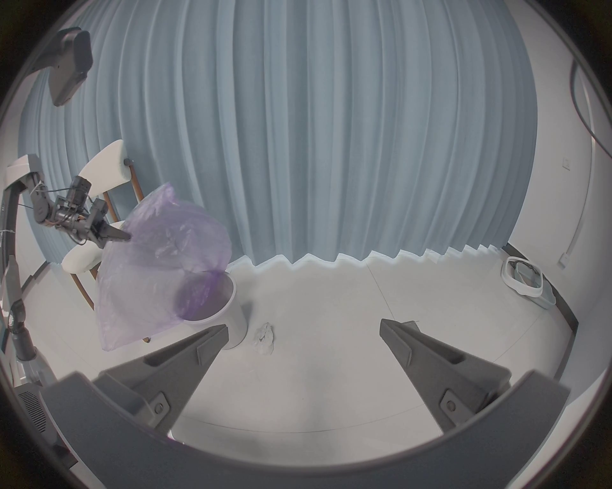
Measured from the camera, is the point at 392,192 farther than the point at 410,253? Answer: No
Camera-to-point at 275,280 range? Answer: About 840 millimeters
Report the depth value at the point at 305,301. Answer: About 728 millimeters
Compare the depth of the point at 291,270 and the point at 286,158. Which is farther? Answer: The point at 291,270
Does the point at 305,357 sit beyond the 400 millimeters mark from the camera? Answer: Yes
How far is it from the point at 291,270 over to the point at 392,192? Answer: About 655 millimeters
